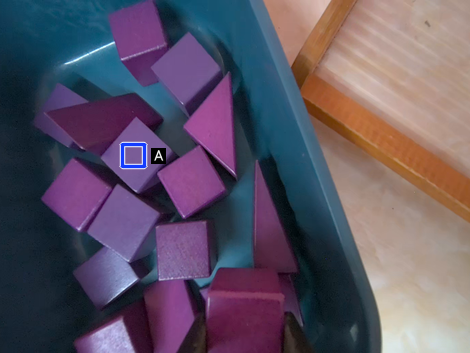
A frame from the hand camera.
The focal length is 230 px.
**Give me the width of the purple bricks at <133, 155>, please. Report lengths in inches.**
1.2 inches

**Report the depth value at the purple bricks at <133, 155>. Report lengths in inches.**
5.2 inches

